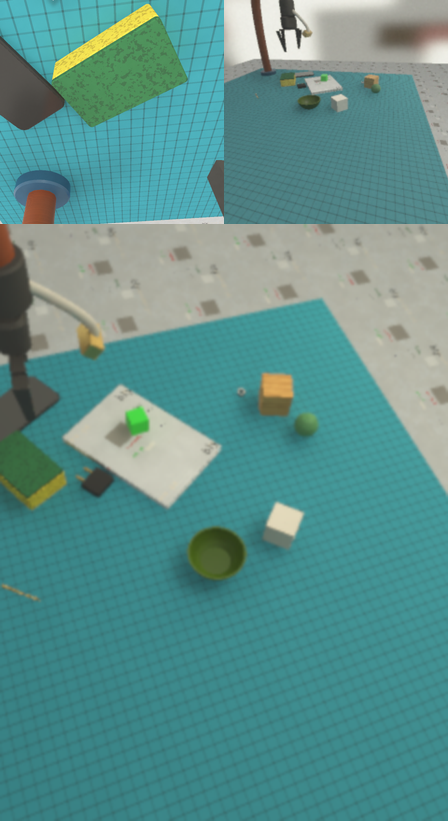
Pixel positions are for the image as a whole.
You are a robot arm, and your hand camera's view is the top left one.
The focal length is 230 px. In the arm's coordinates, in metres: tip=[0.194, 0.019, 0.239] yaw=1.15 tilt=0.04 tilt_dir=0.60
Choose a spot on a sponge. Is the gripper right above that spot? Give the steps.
Sponge: pixel (119, 68)
Where the gripper would land: (85, 29)
Error right in the image ≈ 0.030 m
Error up in the image ≈ -0.020 m
Image right, in the arm's axes = (cos(yaw), sin(yaw)) = (cos(1.15), sin(1.15)) = (0.408, 0.913)
Image up, in the arm's axes = (-sin(yaw), cos(yaw)) = (-0.913, 0.408)
Move = error right × image right + error up × image up = 0.030 × (0.408, 0.913) + (-0.020) × (-0.913, 0.408) = (0.030, 0.019) m
Goal = tip + move = (0.194, 0.019) + (0.030, 0.019) = (0.224, 0.038) m
Distance to move = √(0.030² + 0.019²) = 0.036 m
Lined up (within 0.02 m)? 0.036 ≥ 0.02, so no
